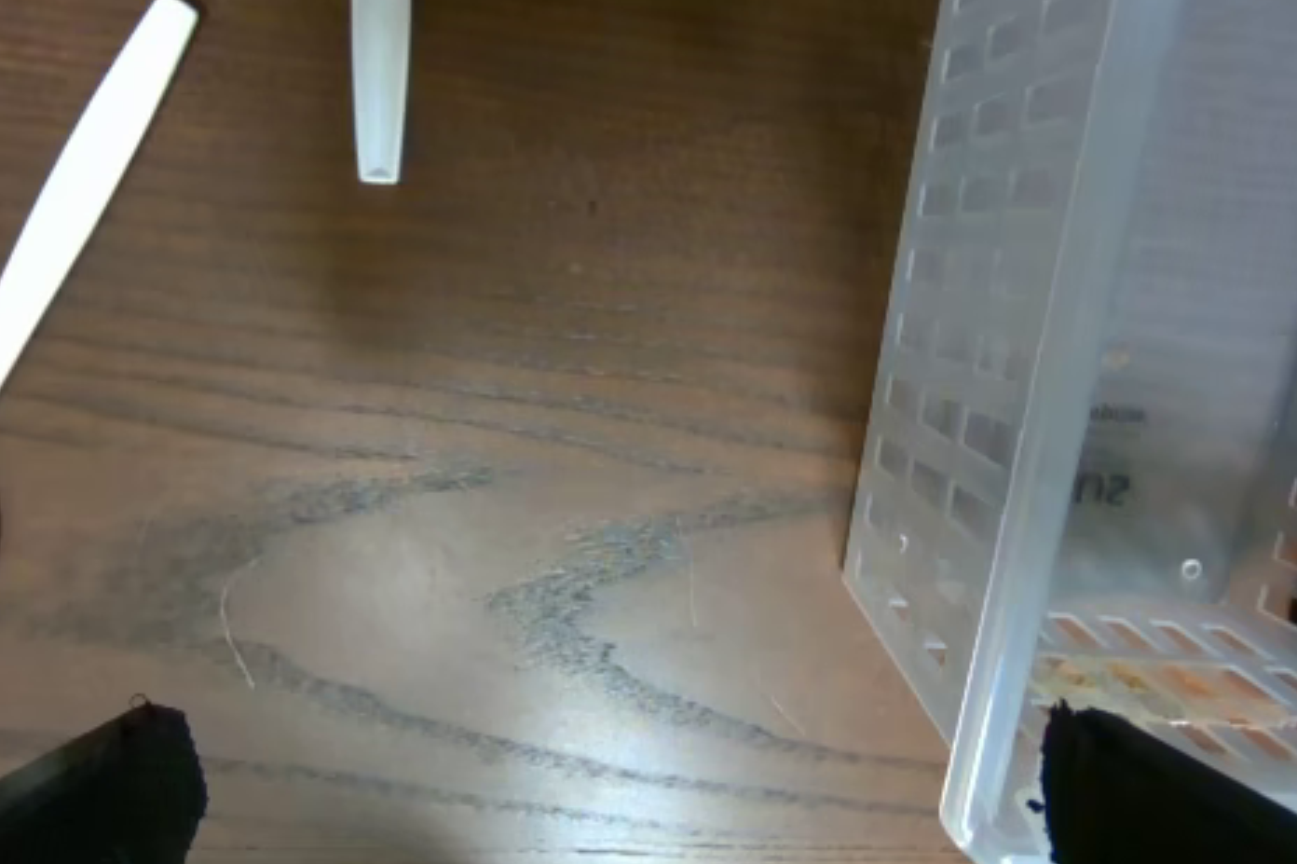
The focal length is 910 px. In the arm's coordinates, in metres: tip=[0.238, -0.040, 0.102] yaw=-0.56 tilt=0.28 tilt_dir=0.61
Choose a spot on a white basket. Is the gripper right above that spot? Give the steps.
White basket: pixel (1153, 473)
Where the gripper would land: (550, 487)
Error right in the picture ~ 0.146 m
Error up in the picture ~ 0.002 m
Picture right, in the arm's axes = (cos(yaw), sin(yaw)) = (cos(-0.56), sin(-0.56)) = (0.847, -0.531)
Picture up, in the arm's axes = (-sin(yaw), cos(yaw)) = (0.531, 0.847)
Move = error right * picture right + error up * picture up = 0.146 * (0.847, -0.531) + 0.002 * (0.531, 0.847) = (0.125, -0.076) m
Target = tip + move = (0.238, -0.040) + (0.125, -0.076) = (0.363, -0.116) m
Length of the move = sqrt(0.125**2 + (-0.076)**2) = 0.146 m
Lined up (within 0.02 m)? 0.146 >= 0.02, so no
